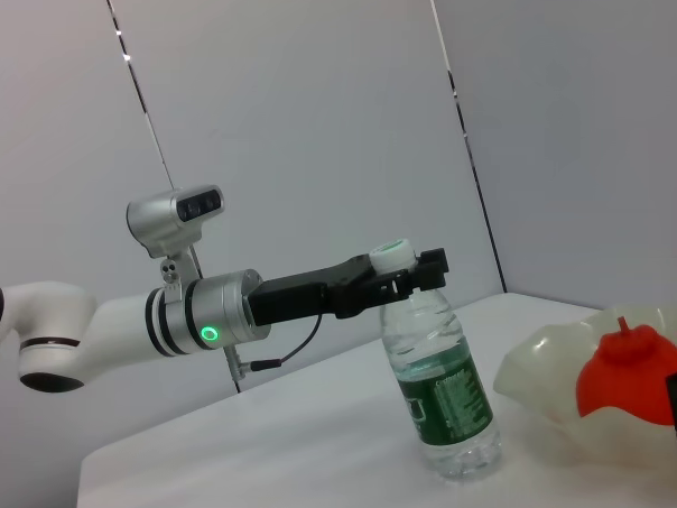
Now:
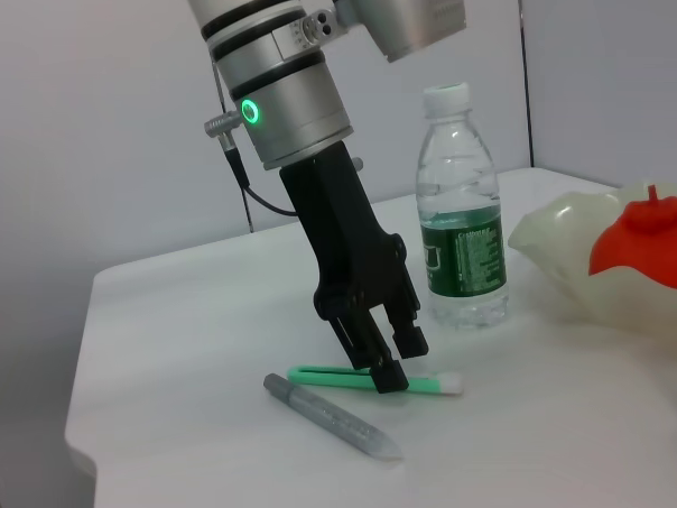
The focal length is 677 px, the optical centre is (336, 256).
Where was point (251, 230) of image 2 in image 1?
[238, 390]
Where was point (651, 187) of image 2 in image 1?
[621, 319]
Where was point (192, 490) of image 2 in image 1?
out of view
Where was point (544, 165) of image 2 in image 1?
[515, 289]
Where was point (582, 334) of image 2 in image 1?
[581, 475]
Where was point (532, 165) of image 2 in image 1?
[505, 290]
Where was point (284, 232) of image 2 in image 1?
[271, 386]
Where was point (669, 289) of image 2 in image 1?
[656, 425]
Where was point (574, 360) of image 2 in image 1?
[578, 506]
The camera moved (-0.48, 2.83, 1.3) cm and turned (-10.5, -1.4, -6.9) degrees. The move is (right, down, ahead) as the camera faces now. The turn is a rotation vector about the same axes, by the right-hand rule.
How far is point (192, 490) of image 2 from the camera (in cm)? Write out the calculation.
Match in image 1: out of view, so can't triangulate
Depth ≈ 38.3 cm
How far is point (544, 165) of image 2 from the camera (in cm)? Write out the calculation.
Match in image 1: (515, 289)
Lens distortion: small
Without the rotation = (515, 289) rotated by (10.5, 1.4, 6.9) degrees = (536, 187)
Disparity in y = 187 - 165 = 22 px
Pixels from centre = 187 - 256 = -69 px
Depth = (focal length * move down - pixels from centre * move ahead) / disparity = (677 * 2.83 - (-69) * 1.3) / 22 = (1915.91 - (-89.7)) / 22 = 2005.61 / 22 = 91.2 cm
